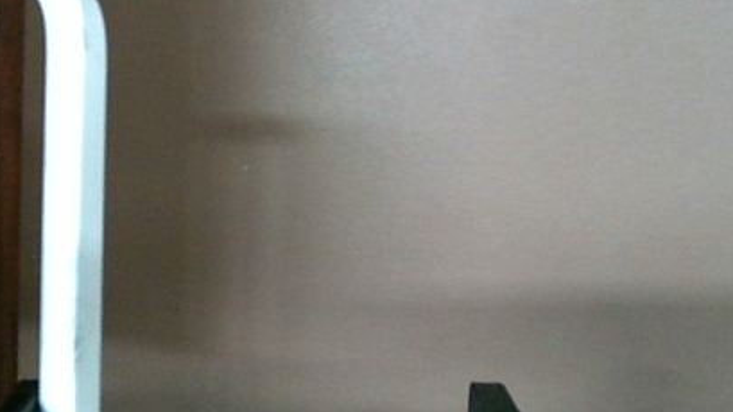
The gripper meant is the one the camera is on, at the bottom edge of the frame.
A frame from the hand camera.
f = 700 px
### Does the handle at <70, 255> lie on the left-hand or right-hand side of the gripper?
left

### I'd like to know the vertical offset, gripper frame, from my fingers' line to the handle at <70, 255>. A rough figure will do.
0.04 metres up

